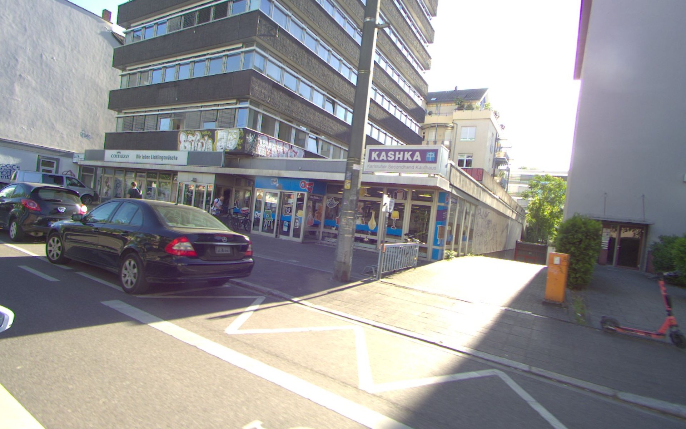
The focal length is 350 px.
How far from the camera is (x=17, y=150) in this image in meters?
27.1

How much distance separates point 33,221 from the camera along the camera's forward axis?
8.89 metres

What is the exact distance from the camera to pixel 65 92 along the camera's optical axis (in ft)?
95.9

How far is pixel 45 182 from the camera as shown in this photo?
23.4 meters

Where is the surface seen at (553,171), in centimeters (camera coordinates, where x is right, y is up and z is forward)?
(4393, 1071, 7402)

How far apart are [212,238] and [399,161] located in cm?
875

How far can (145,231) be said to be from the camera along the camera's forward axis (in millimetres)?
5532

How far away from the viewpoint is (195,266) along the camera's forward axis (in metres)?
5.31

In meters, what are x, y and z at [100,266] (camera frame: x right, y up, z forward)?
(-4.30, -0.72, 6.21)

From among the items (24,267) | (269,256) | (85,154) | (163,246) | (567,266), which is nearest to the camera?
(163,246)

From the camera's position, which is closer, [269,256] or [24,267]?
[24,267]

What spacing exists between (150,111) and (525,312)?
25245 mm

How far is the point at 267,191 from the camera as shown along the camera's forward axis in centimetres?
1667

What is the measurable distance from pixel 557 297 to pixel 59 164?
36.2 metres

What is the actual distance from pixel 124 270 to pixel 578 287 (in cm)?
1085

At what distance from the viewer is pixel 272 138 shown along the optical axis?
23.3 m

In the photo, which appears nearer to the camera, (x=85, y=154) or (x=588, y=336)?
(x=588, y=336)

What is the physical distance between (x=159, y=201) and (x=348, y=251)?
20.1 metres

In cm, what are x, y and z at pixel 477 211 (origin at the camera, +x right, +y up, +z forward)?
(730, 68, 1936)

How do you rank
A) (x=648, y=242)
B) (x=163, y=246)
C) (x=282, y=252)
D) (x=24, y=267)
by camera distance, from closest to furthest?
(x=163, y=246)
(x=24, y=267)
(x=282, y=252)
(x=648, y=242)

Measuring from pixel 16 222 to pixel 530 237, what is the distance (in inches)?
2057

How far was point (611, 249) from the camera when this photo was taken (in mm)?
20948
